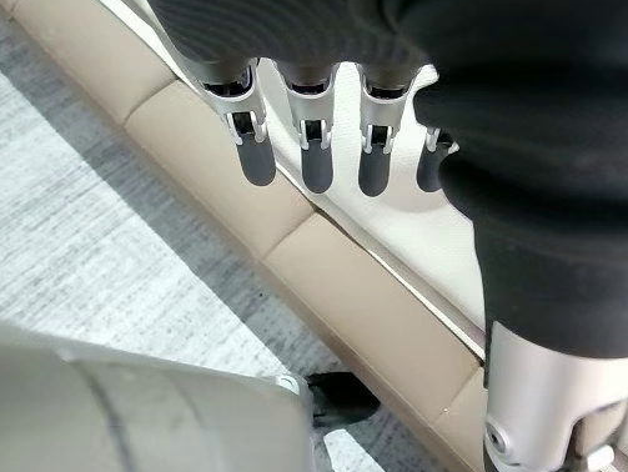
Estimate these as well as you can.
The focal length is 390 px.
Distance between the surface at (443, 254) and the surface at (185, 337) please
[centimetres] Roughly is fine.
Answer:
Around 42 centimetres.
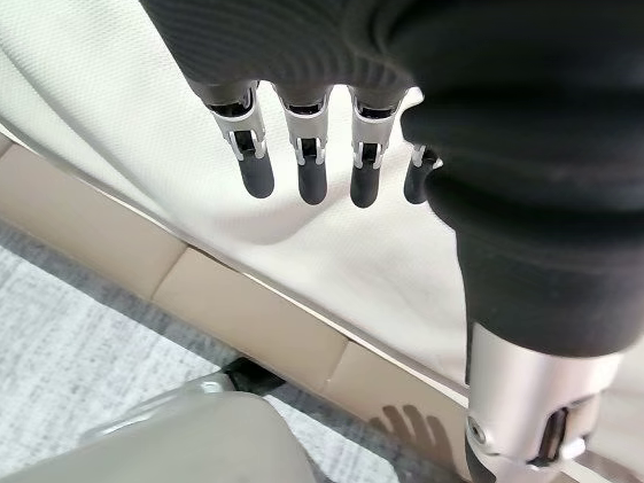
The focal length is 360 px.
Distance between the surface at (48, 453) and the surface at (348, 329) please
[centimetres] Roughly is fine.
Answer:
Around 51 centimetres.
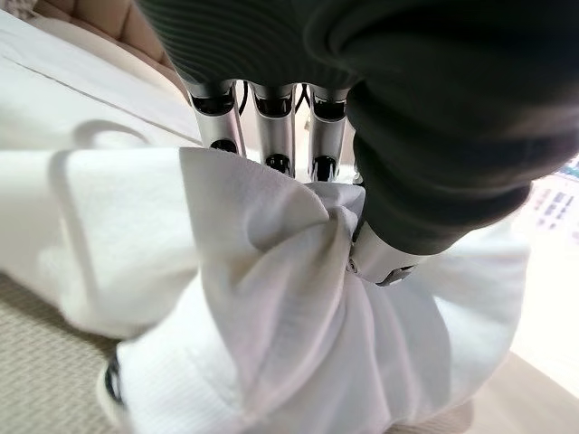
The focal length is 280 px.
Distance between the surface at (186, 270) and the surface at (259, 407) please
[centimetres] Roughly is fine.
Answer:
Around 4 centimetres.
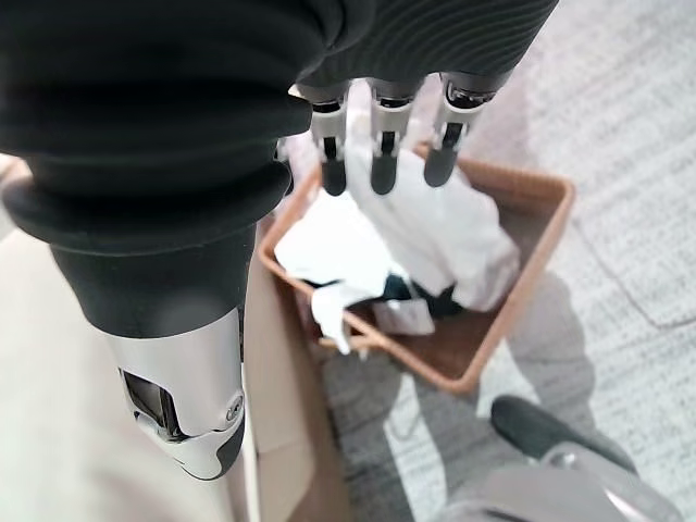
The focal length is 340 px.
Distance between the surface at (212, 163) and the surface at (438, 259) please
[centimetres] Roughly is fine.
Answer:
Around 44 centimetres.
